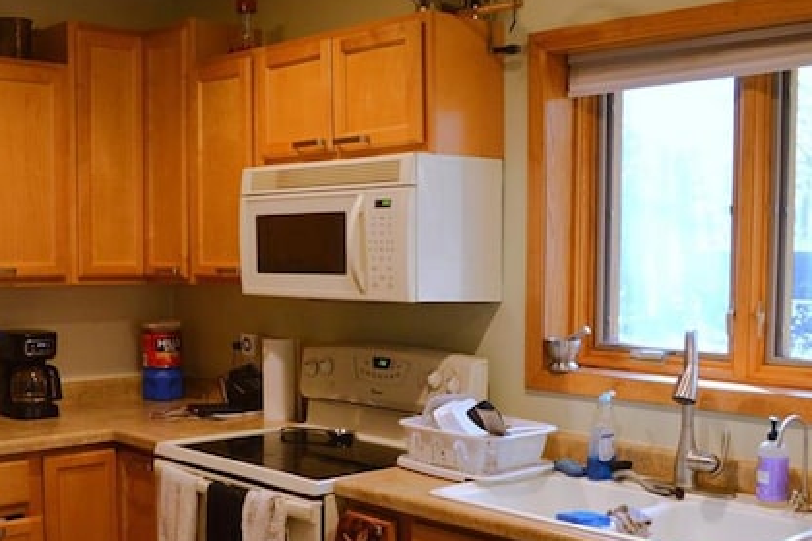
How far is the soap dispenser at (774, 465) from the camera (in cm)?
257.0
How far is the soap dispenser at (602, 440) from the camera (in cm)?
288.3
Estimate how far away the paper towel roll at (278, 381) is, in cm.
381.2
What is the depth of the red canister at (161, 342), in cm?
427.0
